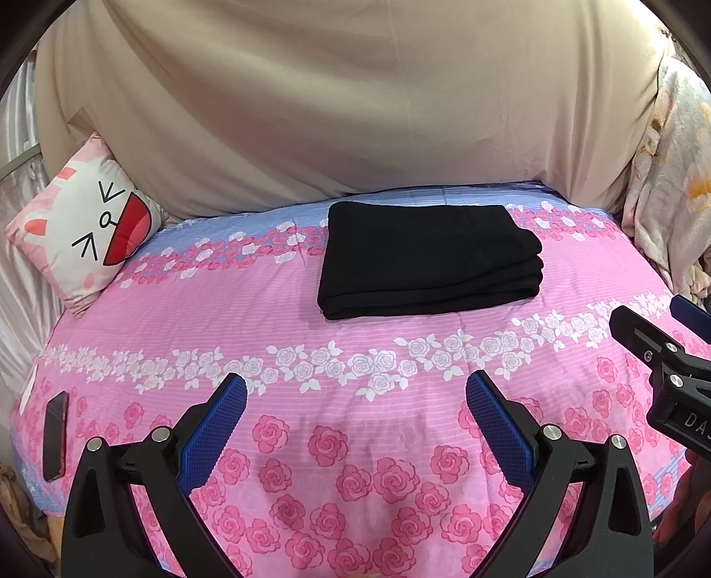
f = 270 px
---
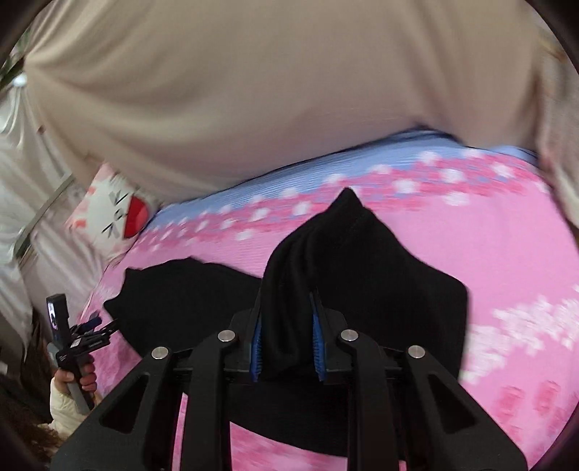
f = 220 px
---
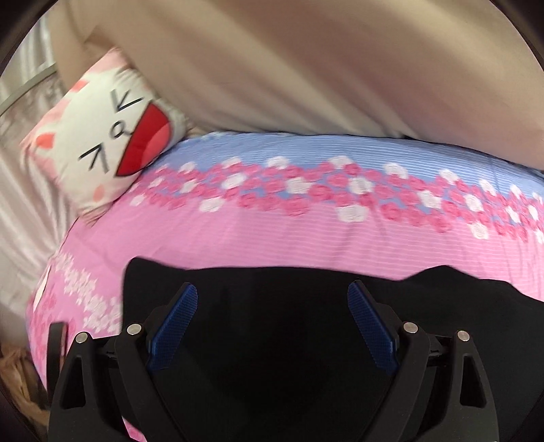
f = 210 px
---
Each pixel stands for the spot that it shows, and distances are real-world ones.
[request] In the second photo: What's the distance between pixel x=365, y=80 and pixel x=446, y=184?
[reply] 20.0 centimeters.
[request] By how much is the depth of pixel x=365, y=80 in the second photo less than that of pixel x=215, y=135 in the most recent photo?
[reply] 19.6 centimeters.
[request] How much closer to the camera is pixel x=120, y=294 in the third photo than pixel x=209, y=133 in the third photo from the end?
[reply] 18.5 centimeters.
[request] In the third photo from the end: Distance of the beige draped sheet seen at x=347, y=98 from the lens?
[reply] 35.2 centimeters.
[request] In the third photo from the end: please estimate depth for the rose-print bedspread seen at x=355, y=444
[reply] 21.6 centimeters.
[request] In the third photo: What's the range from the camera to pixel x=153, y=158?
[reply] 43.3 centimeters.
